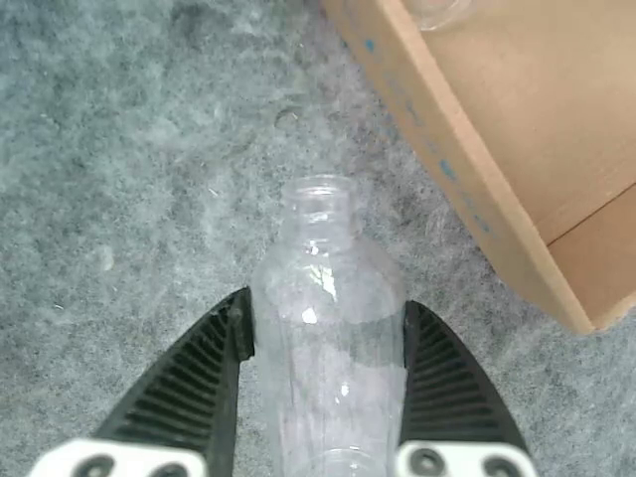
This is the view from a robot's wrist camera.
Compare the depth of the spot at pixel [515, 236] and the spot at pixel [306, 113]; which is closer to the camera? the spot at pixel [515, 236]
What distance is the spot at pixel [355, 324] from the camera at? 129 mm
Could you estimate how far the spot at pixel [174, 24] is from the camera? 157 mm
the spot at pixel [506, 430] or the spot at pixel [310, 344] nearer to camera the spot at pixel [506, 430]
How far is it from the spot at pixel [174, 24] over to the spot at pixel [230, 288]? 98 mm
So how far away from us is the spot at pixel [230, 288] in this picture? 177 mm
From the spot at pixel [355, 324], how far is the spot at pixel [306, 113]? 83 mm
